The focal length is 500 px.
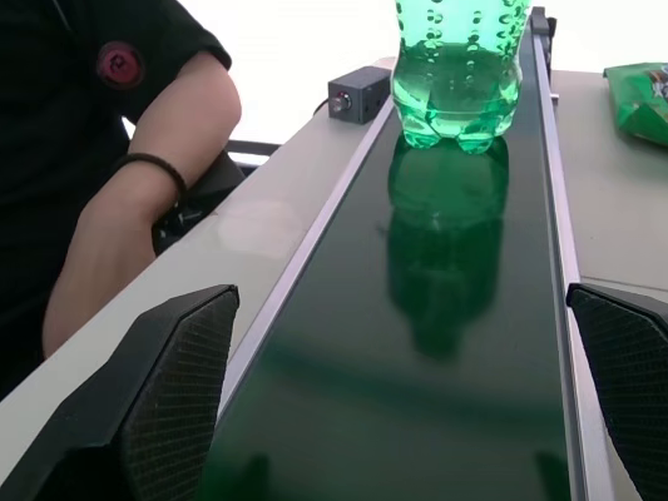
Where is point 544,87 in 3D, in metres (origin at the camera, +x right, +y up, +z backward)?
(0.135, 0.106, -0.313)

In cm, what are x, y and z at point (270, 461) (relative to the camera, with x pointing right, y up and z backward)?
(-1.4, -4.6, -10.8)

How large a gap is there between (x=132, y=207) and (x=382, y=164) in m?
0.30

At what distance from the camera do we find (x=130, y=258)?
44.5cm

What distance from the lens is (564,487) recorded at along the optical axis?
100 mm

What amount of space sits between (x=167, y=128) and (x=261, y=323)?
16.32 inches

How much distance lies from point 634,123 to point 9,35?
54.7 centimetres

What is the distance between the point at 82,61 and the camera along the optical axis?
535 millimetres

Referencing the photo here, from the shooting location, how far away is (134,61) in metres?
0.55

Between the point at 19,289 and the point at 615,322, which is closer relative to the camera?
the point at 615,322

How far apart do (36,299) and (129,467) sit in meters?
0.52

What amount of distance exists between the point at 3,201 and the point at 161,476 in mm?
501

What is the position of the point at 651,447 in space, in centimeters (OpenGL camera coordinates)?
(4.8, -3.0, -7.2)

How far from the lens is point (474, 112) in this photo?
225mm

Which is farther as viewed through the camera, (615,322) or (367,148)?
(367,148)

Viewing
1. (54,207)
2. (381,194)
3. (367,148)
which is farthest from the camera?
(54,207)

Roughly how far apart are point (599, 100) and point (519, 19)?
1.003 ft

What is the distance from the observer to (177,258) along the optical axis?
0.30m

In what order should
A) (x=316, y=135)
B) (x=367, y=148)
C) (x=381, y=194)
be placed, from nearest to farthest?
(x=381, y=194) < (x=367, y=148) < (x=316, y=135)

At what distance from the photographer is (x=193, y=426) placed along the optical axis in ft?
0.25

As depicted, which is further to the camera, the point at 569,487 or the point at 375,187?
the point at 375,187

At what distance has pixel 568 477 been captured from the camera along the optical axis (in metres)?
0.10

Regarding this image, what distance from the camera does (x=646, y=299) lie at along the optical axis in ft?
0.26
